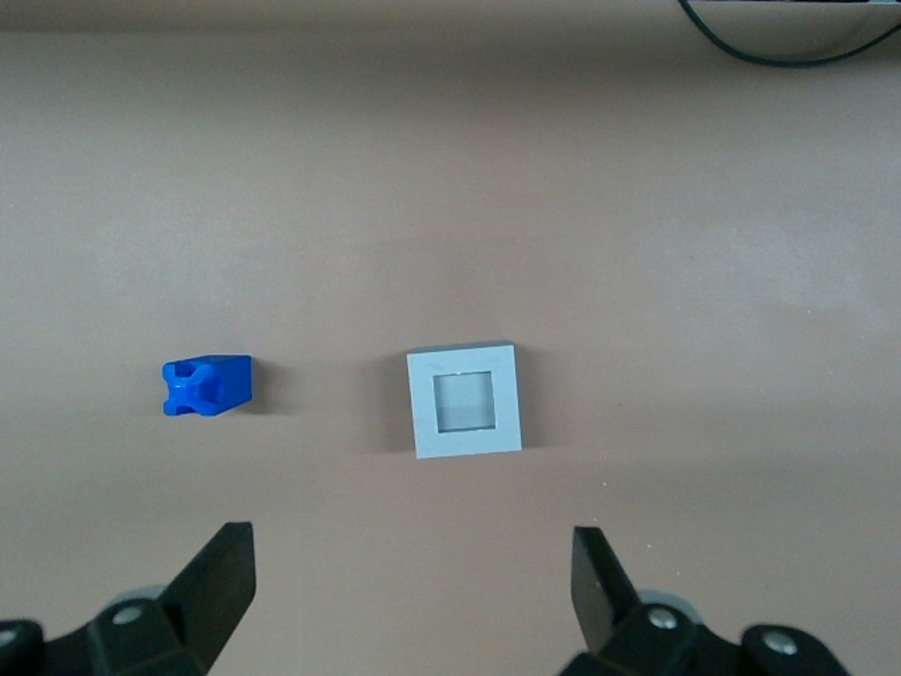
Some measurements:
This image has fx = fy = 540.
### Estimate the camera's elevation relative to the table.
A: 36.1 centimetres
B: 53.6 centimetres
B

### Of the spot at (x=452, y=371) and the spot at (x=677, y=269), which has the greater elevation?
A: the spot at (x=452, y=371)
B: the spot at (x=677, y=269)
A

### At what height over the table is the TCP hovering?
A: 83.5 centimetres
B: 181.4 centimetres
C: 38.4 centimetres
C

